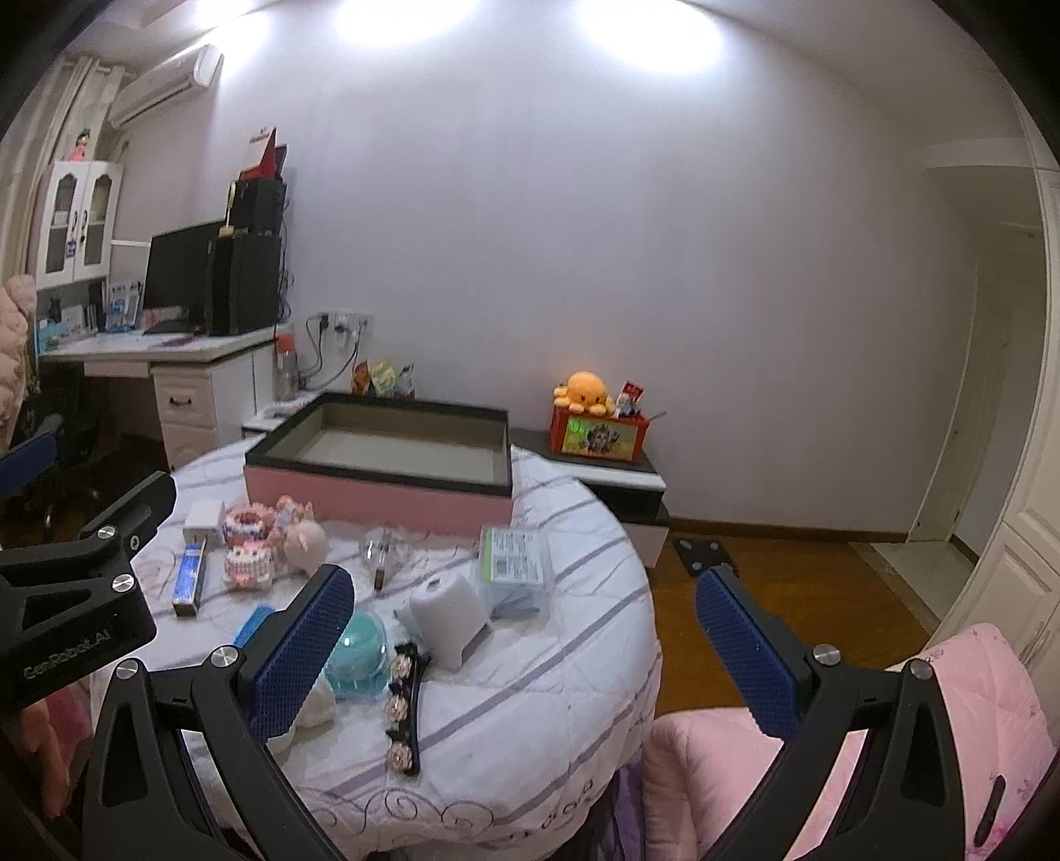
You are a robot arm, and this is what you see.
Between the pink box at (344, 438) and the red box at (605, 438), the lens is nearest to the pink box.
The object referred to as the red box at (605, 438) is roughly 13.1 in long.
